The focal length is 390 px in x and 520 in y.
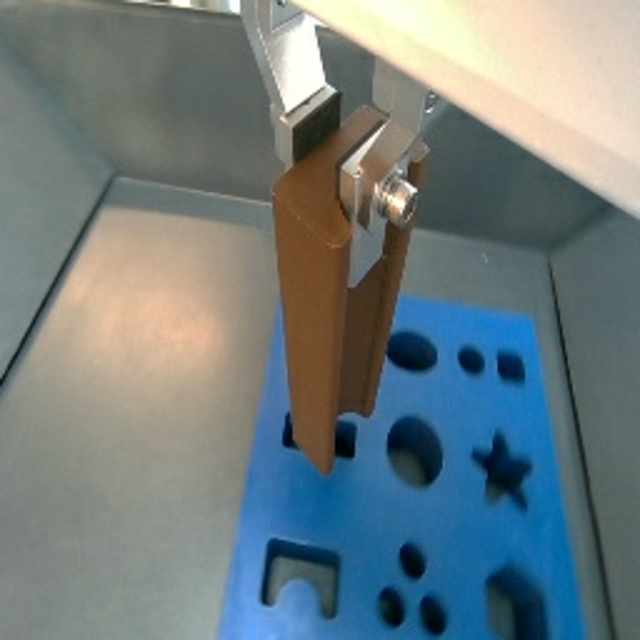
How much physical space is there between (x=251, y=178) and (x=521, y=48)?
42.8cm

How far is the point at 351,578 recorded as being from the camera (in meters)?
0.257

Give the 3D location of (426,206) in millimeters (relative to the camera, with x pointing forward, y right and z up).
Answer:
(449, 131, 98)

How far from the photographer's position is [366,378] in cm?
20.8

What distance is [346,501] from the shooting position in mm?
279

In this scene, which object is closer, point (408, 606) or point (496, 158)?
point (408, 606)

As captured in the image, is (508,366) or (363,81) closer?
(508,366)

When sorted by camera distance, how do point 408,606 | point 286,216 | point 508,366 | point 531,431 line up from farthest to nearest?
point 508,366 → point 531,431 → point 408,606 → point 286,216

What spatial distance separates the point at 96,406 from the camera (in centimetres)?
36.1

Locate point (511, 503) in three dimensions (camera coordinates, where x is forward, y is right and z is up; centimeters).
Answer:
(27.9, 14.3, -10.0)

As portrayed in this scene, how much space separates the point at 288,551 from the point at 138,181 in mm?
393

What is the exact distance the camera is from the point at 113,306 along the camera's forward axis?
16.15 inches

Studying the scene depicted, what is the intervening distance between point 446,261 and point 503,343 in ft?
0.417

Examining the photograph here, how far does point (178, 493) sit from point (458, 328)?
264mm

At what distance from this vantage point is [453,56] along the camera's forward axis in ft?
0.233

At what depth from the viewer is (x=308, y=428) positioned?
20.0cm

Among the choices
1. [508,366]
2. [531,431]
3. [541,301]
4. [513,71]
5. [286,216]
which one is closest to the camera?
[513,71]

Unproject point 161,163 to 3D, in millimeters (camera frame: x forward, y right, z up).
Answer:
(478, -187, 144)

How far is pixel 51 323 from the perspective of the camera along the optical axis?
39.9 cm

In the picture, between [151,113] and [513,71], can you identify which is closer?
[513,71]

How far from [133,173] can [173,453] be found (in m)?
0.293

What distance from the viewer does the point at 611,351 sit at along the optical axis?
33.9 cm

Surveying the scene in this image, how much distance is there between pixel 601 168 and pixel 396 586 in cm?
24.4
